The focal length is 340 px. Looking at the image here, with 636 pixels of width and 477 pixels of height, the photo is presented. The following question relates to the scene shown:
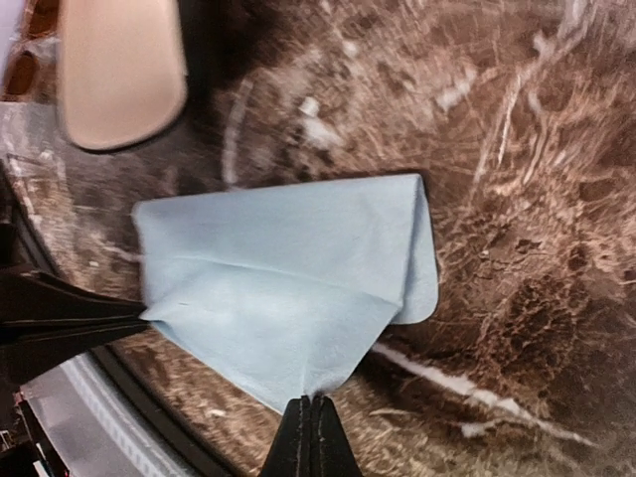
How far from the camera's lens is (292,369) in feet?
0.41

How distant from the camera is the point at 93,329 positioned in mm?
131

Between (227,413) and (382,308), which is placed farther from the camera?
(227,413)

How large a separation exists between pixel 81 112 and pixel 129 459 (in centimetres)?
27.9

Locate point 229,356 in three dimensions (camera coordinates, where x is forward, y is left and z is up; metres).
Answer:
(0.142, 0.035, -0.052)

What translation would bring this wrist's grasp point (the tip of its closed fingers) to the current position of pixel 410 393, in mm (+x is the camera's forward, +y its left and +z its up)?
(11, -34, 0)

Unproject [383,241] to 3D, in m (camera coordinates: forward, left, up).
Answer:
(0.102, -0.023, -0.001)

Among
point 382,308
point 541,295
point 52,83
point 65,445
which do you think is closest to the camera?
point 541,295

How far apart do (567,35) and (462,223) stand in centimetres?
6.7

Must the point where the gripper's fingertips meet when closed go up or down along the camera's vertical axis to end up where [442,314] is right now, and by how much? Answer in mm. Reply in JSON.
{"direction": "up", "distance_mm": 29}

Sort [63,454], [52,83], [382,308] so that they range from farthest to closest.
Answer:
[63,454] → [52,83] → [382,308]

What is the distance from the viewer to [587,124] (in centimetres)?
6.9

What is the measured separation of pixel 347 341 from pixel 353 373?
0.01 metres

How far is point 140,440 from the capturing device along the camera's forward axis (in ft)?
0.67

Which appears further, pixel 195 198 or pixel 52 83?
pixel 52 83

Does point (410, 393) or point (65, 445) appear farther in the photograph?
point (65, 445)

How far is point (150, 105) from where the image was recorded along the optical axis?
4.89 inches

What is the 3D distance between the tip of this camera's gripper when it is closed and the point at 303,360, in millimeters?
27

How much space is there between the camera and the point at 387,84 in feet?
0.32

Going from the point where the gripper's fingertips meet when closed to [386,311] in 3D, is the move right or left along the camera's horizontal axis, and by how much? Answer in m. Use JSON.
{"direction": "right", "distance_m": 0.024}

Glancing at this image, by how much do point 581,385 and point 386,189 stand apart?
0.294ft

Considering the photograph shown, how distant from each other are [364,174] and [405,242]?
0.03 metres

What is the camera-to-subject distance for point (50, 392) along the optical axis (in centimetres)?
34.0

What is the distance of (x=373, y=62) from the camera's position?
9.7 centimetres

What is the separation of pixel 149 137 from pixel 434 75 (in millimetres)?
109

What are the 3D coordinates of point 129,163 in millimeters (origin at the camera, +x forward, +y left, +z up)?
(167, 98, 42)

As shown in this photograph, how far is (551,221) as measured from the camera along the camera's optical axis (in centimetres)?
7.8
